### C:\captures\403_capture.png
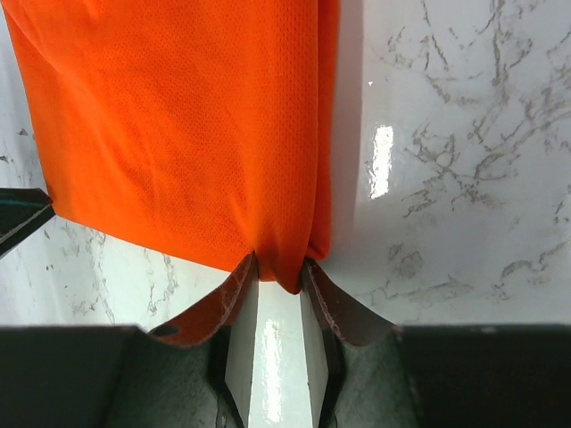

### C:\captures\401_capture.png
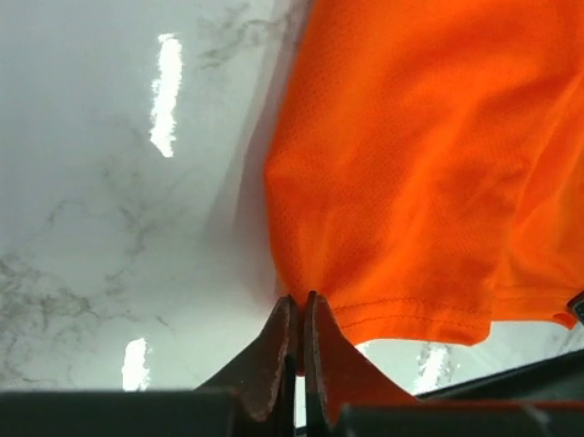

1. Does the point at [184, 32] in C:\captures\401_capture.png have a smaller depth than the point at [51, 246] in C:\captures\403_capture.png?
yes
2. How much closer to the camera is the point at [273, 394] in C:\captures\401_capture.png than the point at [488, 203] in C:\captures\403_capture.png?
0.032 metres
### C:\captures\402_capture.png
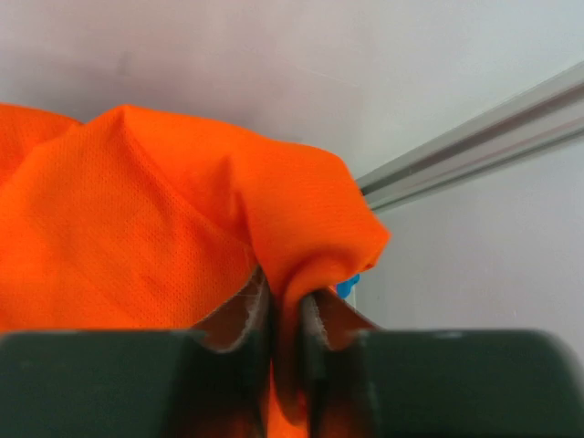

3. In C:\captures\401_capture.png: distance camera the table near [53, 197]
0.117 metres
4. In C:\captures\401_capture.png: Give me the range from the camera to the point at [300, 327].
0.119 metres
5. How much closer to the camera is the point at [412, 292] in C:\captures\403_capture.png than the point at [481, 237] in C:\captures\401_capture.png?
0.055 metres
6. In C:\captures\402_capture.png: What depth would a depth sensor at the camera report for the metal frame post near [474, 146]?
0.241 metres
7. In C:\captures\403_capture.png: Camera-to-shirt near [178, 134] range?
0.158 metres
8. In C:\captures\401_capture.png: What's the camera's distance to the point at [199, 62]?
0.122 metres
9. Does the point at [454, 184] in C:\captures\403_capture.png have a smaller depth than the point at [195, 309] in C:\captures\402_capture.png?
yes
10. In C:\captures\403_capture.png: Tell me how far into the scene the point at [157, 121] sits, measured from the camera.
0.162 metres
